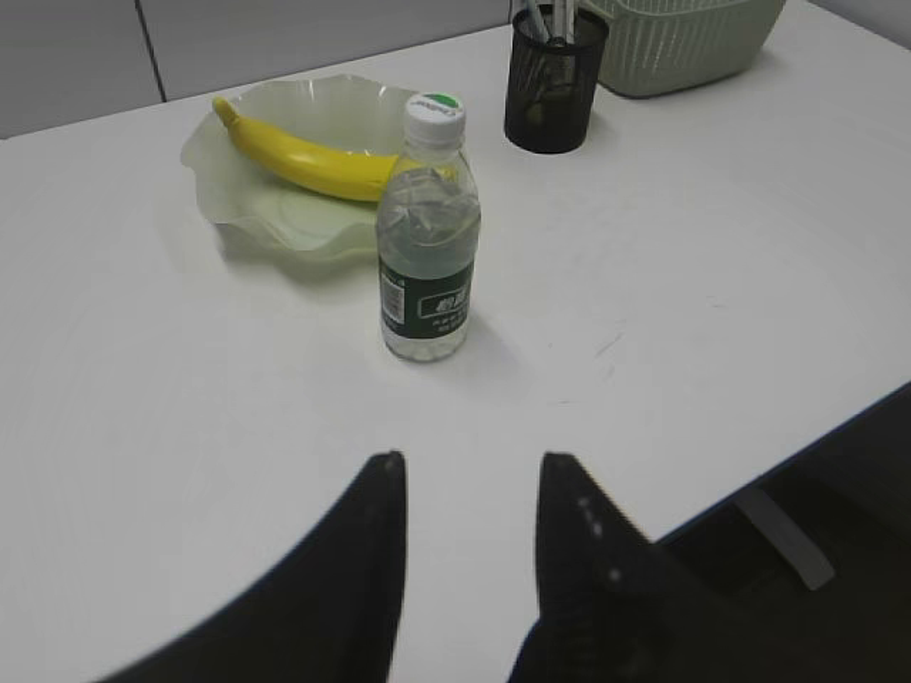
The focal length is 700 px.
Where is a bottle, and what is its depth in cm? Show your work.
Position in the image: (429, 216)
Opposite edges: (378, 221), (477, 232)
Size in the image = sqrt((477 - 378)^2 + (232 - 221)^2) = 100 px
Actual size: about 5.6 cm
Depth = focal length * actual size / size in the image = 700 * 5.6 / 100 = 39.2 cm
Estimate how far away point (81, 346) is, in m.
0.449
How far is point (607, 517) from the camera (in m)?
0.093
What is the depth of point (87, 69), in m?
0.610
